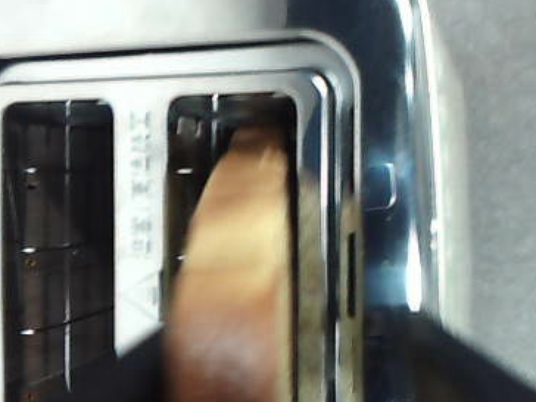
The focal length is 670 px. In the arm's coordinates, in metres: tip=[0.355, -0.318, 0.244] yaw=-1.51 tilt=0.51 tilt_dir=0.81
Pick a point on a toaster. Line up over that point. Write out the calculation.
Toaster: pixel (147, 19)
Where the gripper would land: (303, 354)
Offset right in the picture ≈ -0.056 m
Offset up in the picture ≈ 0.077 m
Picture right, in the arm's axes = (cos(yaw), sin(yaw)) = (cos(-1.51), sin(-1.51)) = (0.061, -0.998)
Picture up, in the arm's axes = (-sin(yaw), cos(yaw)) = (0.998, 0.061)
Move = offset right × picture right + offset up × picture up = -0.056 × (0.061, -0.998) + 0.077 × (0.998, 0.061) = (0.073, 0.061) m
Goal = tip + move = (0.355, -0.318) + (0.073, 0.061) = (0.428, -0.257) m
Length of the move = √(0.073² + 0.061²) = 0.095 m
Lined up already (within 0.02 m)? 0.095 ≥ 0.02, so no
